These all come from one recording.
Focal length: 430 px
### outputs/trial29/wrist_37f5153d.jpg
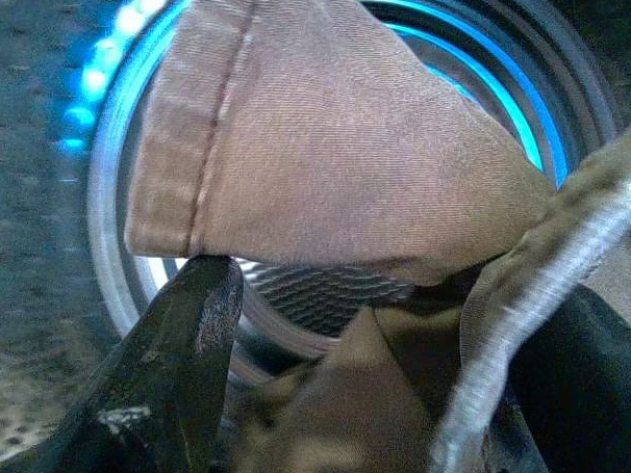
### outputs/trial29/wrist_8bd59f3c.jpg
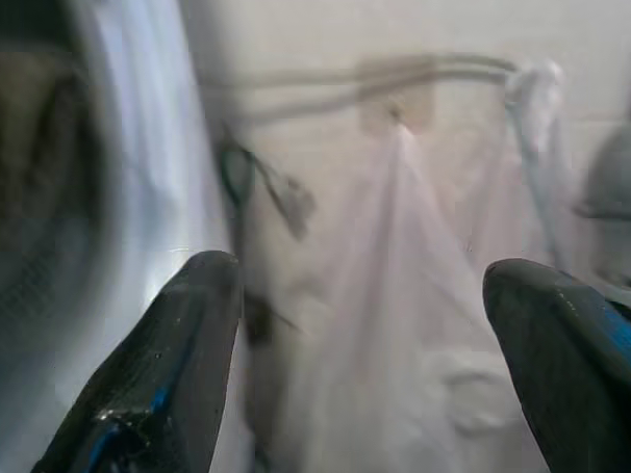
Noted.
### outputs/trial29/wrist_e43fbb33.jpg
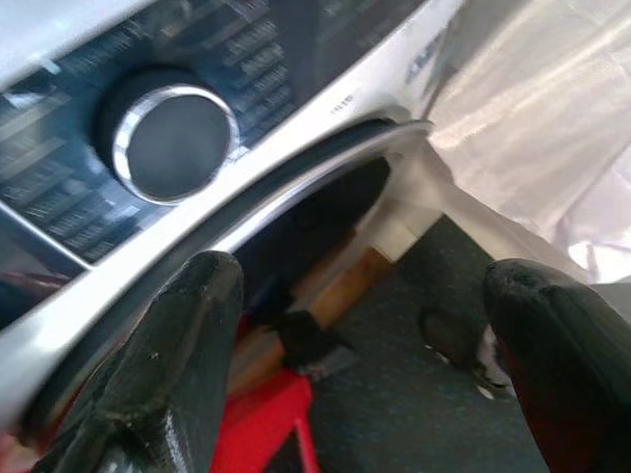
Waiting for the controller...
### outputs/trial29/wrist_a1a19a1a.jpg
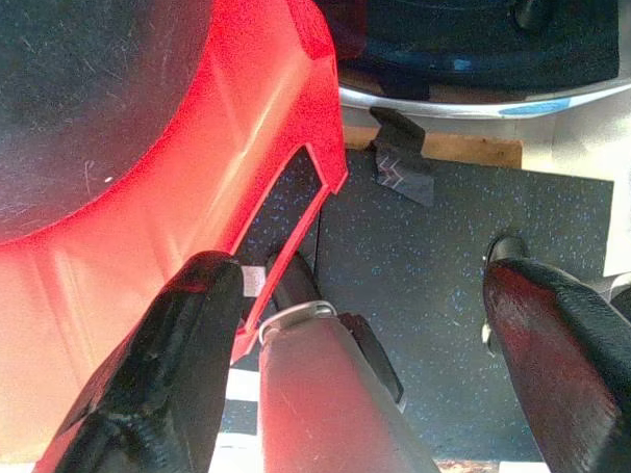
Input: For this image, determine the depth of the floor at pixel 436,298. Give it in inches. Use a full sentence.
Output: The floor at pixel 436,298 has a depth from the camera of 26.6 in.
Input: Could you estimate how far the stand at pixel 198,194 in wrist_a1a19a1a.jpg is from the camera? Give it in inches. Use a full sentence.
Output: The range from the camera to the stand at pixel 198,194 in wrist_a1a19a1a.jpg is 8.2 in.
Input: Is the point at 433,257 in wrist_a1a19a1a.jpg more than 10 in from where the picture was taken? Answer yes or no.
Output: Yes
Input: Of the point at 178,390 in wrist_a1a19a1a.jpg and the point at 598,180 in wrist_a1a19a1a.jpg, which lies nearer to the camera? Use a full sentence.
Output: Looking at the point at 178,390 in wrist_a1a19a1a.jpg and the point at 598,180 in wrist_a1a19a1a.jpg, what sits nearer the lens is the point at 178,390 in wrist_a1a19a1a.jpg.
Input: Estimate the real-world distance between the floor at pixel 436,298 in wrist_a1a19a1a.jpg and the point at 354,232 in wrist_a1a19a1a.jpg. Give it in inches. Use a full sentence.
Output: Taking depth into account, the floor at pixel 436,298 in wrist_a1a19a1a.jpg and the point at 354,232 in wrist_a1a19a1a.jpg are 6.8 in apart.
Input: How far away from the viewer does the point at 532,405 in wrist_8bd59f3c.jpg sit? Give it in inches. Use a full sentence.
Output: The camera depth at the point at 532,405 in wrist_8bd59f3c.jpg is 3.0 in.
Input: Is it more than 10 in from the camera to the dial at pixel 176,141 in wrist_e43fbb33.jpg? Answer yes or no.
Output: No
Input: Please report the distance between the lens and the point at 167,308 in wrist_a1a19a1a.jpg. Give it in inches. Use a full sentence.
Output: The estimated depth of the point at 167,308 in wrist_a1a19a1a.jpg from the camera is 2.8 in.
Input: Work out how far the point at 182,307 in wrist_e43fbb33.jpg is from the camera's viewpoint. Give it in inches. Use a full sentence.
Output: The camera depth at the point at 182,307 in wrist_e43fbb33.jpg is 2.8 in.
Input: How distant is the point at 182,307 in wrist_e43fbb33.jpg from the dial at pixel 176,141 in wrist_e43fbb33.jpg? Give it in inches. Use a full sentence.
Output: The Euclidean distance from the dial at pixel 176,141 in wrist_e43fbb33.jpg to the point at 182,307 in wrist_e43fbb33.jpg measures 4.2 in.
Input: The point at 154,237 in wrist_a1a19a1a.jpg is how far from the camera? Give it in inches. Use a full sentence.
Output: The estimated depth of the point at 154,237 in wrist_a1a19a1a.jpg from the camera is 8.0 in.
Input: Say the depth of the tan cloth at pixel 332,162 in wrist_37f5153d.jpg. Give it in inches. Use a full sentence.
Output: The tan cloth at pixel 332,162 in wrist_37f5153d.jpg lies at roughly 3.3 in from the camera.
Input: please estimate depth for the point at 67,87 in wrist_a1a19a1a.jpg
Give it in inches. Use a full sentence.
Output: In camera coordinates, the point at 67,87 in wrist_a1a19a1a.jpg has a depth of 4.4 in.
